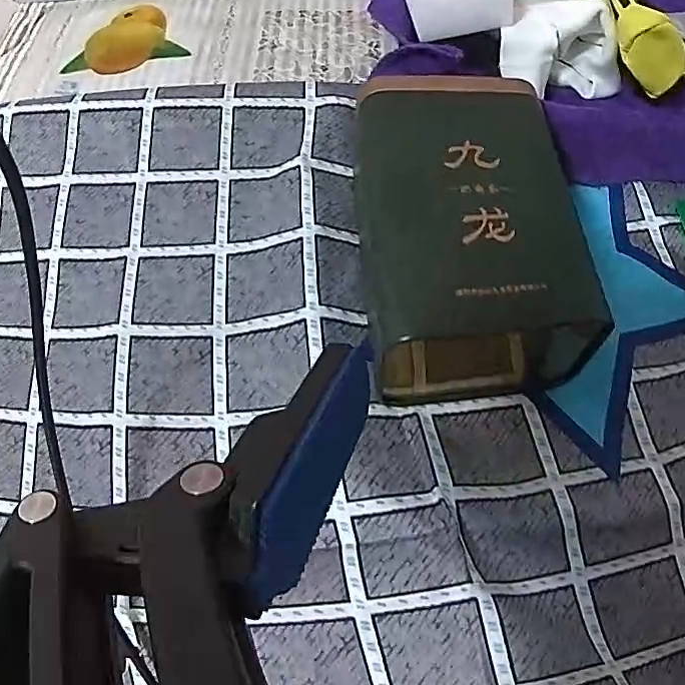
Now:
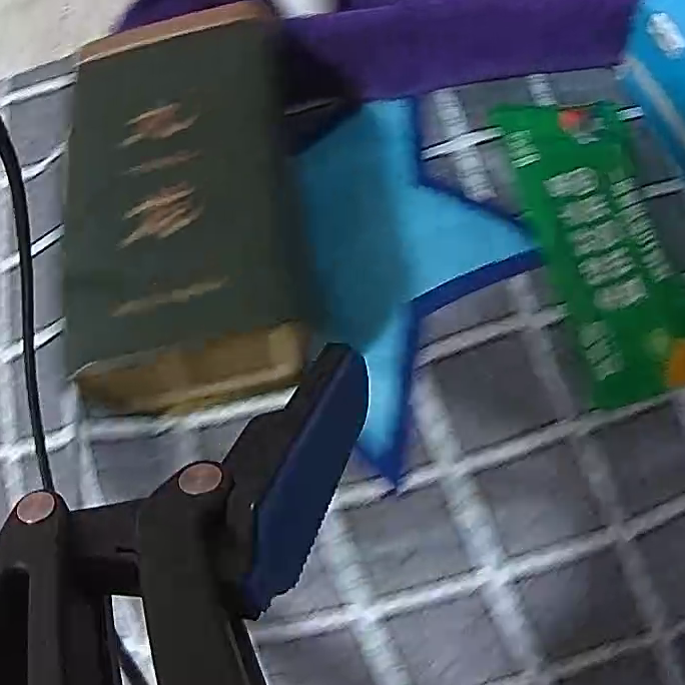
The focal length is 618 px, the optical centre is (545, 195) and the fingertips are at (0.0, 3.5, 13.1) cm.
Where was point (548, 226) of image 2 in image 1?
out of view
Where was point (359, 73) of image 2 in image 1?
[571, 157]
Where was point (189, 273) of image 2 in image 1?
[508, 277]
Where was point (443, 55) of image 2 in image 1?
[640, 155]
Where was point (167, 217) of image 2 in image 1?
[495, 229]
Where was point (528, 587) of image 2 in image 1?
out of view
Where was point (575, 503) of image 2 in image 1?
out of view
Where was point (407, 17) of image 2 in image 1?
[605, 119]
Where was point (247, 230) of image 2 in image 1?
[557, 253]
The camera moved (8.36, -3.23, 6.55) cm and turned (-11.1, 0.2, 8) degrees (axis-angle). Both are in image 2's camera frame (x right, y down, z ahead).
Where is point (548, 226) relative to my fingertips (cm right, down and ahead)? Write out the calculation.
Same point in image 1: out of view, so can't triangulate
Depth by eye ≈ 23.0 cm
Right of the camera = (x − centre x) × depth / focal length = (548 − 545) × 23.0 / 618 = 0.1 cm
Down from the camera = (y − centre y) × depth / focal length = (226 − 195) × 23.0 / 618 = 1.2 cm
Offset = (right, down, depth) − fingertips = (0.1, 1.2, 23.0) − (0.0, 3.5, 13.1) = (0.1, -2.3, 9.9) cm
Between the fingers? no
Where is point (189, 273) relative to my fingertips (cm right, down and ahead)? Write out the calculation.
Same point in image 1: (508, 277)
Lens distortion: too large to triangulate
Depth by eye ≈ 14.1 cm
Right of the camera ≈ -9.3 cm
Down from the camera ≈ 2.0 cm
Offset = (right, down, depth) − fingertips = (-9.3, 2.0, 14.1) − (0.0, 3.5, 13.1) = (-9.3, -1.5, 1.0) cm
Between the fingers? no
